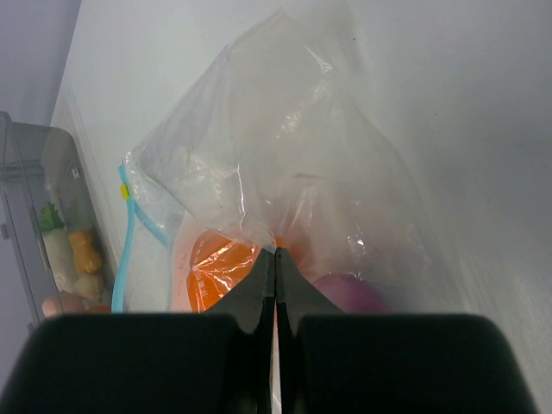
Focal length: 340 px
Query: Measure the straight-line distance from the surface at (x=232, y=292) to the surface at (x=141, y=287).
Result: Approx. 39.9 cm.
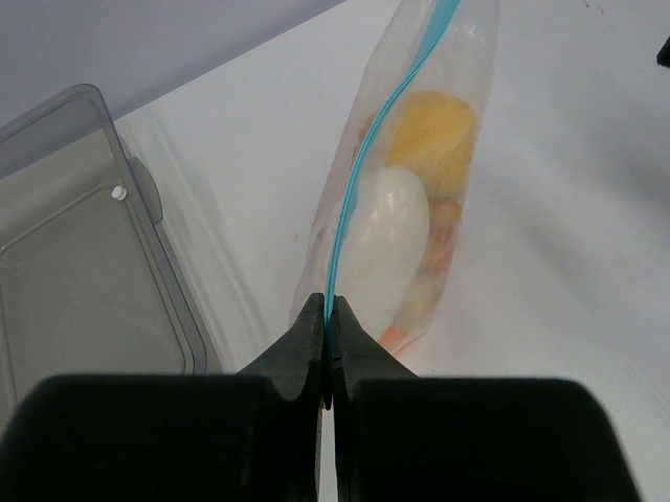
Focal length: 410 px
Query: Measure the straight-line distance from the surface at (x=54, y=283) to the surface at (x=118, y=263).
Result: Approx. 8.6 cm.
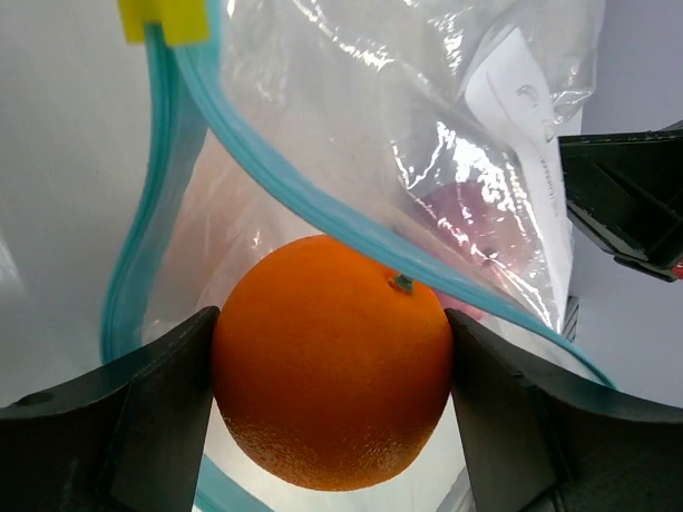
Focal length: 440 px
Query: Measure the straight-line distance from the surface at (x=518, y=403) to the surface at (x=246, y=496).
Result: Approx. 15.5 cm.
